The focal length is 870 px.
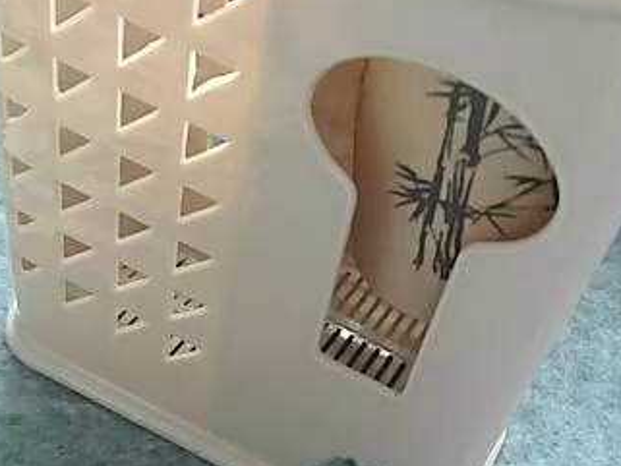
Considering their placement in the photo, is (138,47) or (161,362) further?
(161,362)

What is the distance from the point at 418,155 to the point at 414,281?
3.0 cm

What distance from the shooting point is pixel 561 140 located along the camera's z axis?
14.2 centimetres

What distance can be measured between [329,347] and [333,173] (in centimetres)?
4.8

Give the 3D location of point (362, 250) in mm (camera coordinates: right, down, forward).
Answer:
(11, 4, 184)

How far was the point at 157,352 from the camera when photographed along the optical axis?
22.7cm

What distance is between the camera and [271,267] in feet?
0.626

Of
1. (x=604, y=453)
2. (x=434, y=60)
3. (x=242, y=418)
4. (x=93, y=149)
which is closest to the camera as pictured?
(x=434, y=60)

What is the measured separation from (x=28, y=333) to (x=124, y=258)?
0.176 feet

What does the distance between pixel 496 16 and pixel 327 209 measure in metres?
0.054

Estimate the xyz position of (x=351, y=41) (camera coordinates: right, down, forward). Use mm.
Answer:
(7, -32, 152)

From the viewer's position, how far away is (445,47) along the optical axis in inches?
5.65

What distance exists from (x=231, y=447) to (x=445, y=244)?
9.7 centimetres

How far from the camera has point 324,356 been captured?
19.8cm

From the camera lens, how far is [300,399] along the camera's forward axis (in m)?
0.210

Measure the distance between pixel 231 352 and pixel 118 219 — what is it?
0.040m

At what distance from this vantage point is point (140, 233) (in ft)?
0.673

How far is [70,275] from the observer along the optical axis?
0.741 feet

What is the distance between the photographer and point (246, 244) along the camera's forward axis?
19.1 centimetres

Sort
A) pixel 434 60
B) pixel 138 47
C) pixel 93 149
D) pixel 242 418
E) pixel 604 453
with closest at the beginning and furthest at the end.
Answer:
pixel 434 60 → pixel 138 47 → pixel 93 149 → pixel 242 418 → pixel 604 453

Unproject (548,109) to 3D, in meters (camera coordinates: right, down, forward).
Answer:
(0.038, -0.020, 0.140)

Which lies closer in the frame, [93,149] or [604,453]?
[93,149]

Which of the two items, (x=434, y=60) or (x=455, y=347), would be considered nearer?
(x=434, y=60)
